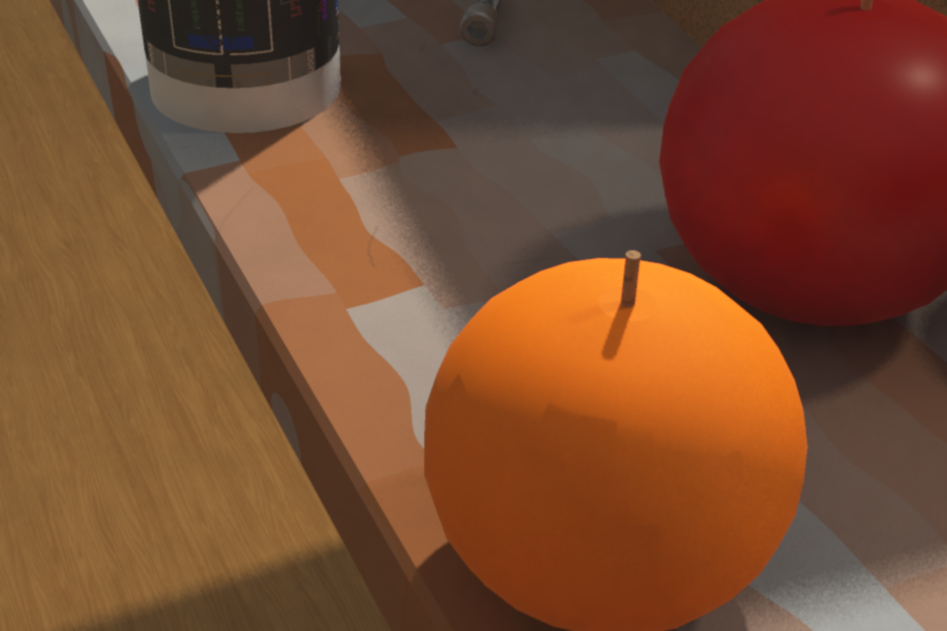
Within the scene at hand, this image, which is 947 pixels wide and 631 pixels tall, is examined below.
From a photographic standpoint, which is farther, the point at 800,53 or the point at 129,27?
the point at 129,27

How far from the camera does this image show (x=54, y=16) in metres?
2.415

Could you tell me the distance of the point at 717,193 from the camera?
30.2 centimetres

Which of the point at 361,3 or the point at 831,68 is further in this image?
the point at 361,3

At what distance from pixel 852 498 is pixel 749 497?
0.074 metres

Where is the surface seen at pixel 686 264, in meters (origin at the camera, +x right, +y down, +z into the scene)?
(0.056, -0.013, 0.355)

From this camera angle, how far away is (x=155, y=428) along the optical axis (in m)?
1.549

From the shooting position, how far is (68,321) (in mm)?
1705

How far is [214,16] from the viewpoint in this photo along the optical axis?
383 millimetres

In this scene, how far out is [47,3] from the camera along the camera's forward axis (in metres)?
2.457

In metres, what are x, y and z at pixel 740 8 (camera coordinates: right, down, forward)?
(0.085, -0.097, 0.429)

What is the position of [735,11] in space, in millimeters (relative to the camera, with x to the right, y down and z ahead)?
(84, -97, 433)

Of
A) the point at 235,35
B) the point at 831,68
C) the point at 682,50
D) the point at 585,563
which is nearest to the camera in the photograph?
the point at 585,563

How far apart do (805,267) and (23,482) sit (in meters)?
1.319

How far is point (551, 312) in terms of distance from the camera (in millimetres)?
232

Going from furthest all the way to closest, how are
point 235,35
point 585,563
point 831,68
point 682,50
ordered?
1. point 682,50
2. point 235,35
3. point 831,68
4. point 585,563

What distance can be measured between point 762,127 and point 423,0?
22.0 centimetres

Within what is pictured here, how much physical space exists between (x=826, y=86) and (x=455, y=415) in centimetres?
11.6

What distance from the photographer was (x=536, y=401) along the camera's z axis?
22.2cm

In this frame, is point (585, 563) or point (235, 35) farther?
point (235, 35)

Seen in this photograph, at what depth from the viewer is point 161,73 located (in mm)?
404

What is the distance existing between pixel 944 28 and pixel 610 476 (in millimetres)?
149

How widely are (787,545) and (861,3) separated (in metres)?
0.121
